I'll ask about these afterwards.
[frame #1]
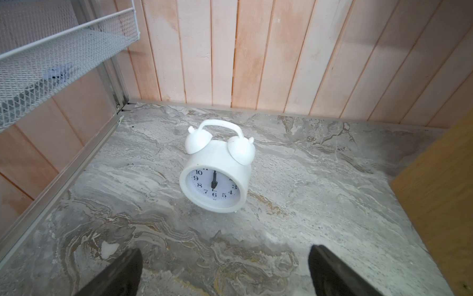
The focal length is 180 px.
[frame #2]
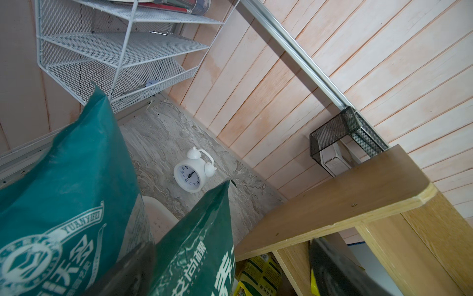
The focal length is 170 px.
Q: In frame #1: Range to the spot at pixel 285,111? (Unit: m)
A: about 0.443m
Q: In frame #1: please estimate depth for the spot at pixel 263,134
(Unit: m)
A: about 0.366m
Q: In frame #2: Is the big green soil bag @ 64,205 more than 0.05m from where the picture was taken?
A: yes
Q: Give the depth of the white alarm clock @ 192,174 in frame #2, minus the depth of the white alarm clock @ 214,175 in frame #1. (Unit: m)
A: 0.215m
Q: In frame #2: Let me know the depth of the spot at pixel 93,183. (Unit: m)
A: about 0.120m
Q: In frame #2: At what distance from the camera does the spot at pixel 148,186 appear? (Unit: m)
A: about 0.398m
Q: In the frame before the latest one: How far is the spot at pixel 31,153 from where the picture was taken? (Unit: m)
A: about 0.261m
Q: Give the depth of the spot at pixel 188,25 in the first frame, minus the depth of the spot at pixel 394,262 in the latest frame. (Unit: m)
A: 0.144m
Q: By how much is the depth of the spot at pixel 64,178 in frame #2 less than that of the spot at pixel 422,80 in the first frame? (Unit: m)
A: 0.274m
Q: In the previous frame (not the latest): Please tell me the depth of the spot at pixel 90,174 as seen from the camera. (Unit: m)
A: about 0.269m
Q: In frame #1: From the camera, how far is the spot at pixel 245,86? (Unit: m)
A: about 0.414m
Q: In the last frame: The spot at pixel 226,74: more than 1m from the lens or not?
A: no
